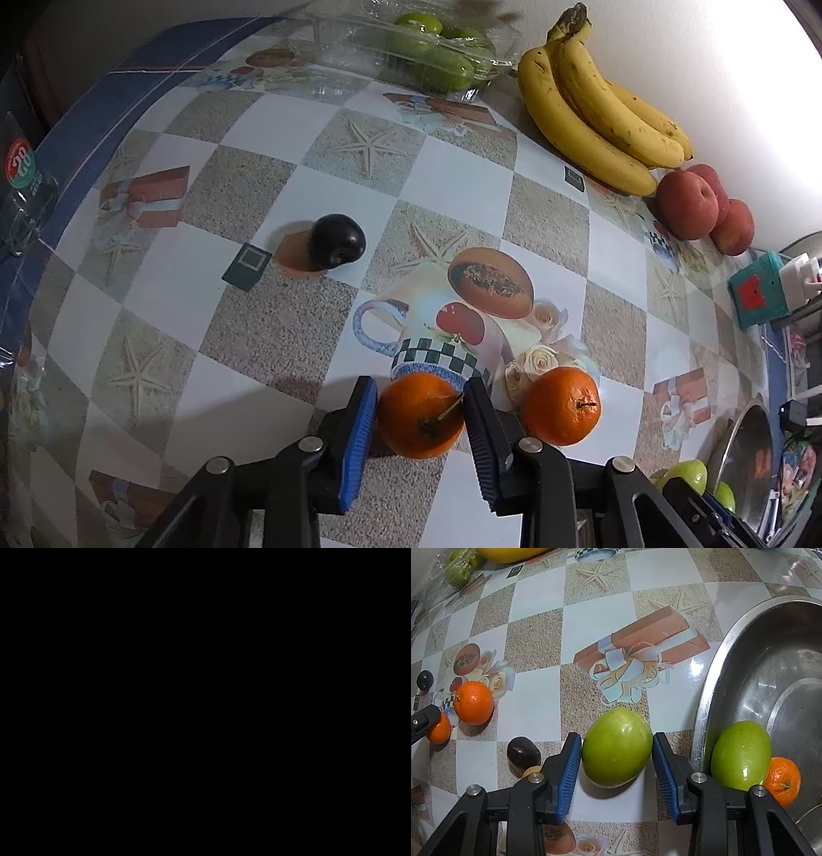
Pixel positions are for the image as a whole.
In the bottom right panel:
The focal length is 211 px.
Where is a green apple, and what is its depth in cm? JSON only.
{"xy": [617, 751], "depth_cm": 10.4}
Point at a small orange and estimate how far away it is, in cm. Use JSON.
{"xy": [782, 779], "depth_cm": 8.4}
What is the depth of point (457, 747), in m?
0.171
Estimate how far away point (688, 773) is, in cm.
7.9
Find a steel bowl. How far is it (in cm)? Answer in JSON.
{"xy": [787, 612], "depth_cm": 11.5}
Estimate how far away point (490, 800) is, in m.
0.063
